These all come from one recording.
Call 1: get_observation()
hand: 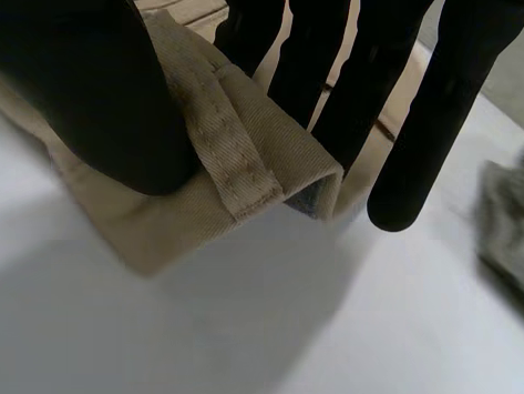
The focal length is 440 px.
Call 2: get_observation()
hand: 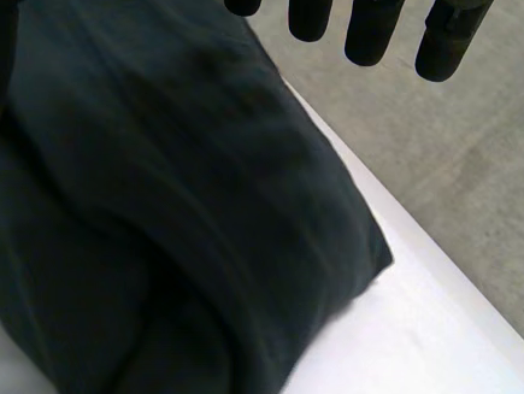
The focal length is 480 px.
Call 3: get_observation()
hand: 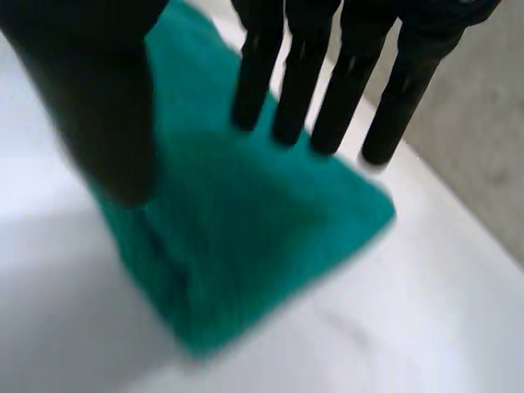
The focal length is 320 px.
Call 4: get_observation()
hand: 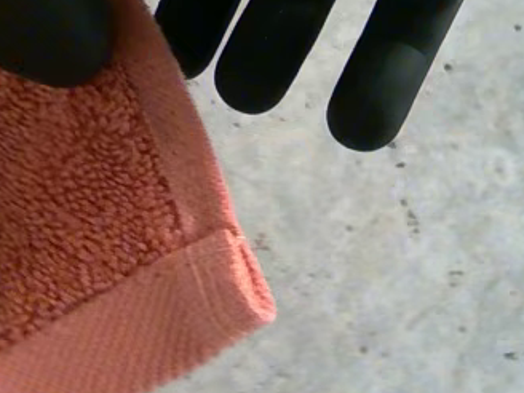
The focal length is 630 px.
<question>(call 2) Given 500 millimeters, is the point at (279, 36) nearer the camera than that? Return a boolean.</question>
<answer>False</answer>
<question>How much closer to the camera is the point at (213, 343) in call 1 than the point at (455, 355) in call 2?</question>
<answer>247 millimeters</answer>
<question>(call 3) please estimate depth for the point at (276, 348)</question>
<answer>Approx. 156 millimeters</answer>
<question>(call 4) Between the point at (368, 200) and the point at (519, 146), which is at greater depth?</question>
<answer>The point at (519, 146)</answer>
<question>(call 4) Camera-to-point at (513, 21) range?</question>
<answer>Approx. 778 millimeters</answer>
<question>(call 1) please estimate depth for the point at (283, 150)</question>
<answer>Approx. 104 millimeters</answer>
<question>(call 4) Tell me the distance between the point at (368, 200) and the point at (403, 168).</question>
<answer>Approx. 58 millimeters</answer>
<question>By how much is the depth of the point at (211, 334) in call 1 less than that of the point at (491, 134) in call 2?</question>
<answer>537 millimeters</answer>
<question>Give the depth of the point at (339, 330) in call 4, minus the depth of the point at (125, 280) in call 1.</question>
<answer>493 millimeters</answer>
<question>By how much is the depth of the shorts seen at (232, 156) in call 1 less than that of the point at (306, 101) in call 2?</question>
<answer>730 millimeters</answer>
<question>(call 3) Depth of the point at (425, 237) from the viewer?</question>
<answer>Approx. 354 millimeters</answer>
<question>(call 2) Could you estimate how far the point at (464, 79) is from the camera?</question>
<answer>Approx. 689 millimeters</answer>
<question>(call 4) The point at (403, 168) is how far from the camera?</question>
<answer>Approx. 672 millimeters</answer>
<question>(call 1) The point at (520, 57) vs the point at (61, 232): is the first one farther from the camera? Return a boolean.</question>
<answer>True</answer>
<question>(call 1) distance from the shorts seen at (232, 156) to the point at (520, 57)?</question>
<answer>Approx. 579 millimeters</answer>
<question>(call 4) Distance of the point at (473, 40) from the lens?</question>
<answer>Approx. 744 millimeters</answer>
